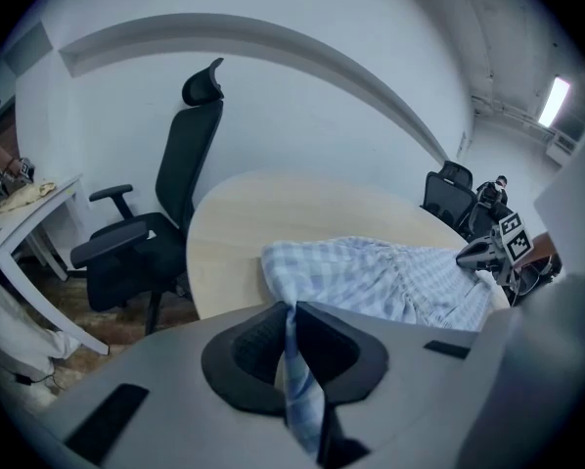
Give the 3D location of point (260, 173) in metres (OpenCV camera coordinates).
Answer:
(-0.118, -0.225, 0.517)

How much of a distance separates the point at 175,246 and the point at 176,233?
0.099 metres

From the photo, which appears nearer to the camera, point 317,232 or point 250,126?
point 317,232

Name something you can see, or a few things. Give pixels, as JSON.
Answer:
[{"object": "pants", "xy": [386, 277]}]

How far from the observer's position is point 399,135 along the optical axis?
119.5 cm

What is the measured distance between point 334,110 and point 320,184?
772mm

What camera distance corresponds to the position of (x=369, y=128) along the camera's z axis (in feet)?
3.364

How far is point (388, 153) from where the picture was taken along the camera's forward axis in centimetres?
127.2

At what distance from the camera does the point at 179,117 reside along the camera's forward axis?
491 mm

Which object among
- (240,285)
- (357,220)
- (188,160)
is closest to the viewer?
(240,285)

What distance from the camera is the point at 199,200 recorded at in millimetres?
839

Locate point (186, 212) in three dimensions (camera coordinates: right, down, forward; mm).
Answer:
(-390, -77, 472)

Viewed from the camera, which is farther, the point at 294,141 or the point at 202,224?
the point at 294,141

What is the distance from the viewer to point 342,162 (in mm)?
1120

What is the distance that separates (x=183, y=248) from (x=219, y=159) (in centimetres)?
54.2

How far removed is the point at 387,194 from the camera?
2.291ft

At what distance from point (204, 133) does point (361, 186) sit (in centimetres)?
70.5

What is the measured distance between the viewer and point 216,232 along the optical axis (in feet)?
0.678
